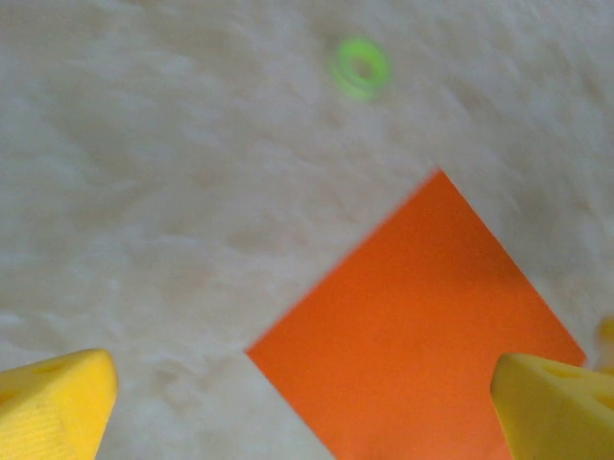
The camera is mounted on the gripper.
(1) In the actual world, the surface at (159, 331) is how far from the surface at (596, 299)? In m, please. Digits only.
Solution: 0.344
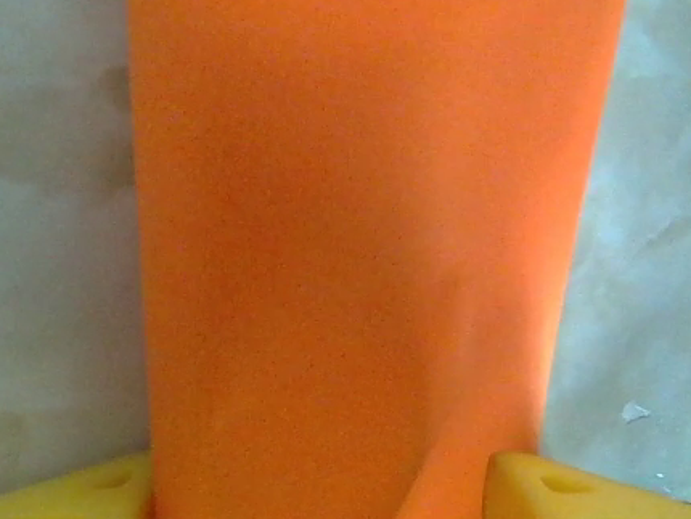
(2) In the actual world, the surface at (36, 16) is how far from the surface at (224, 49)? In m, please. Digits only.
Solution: 0.022
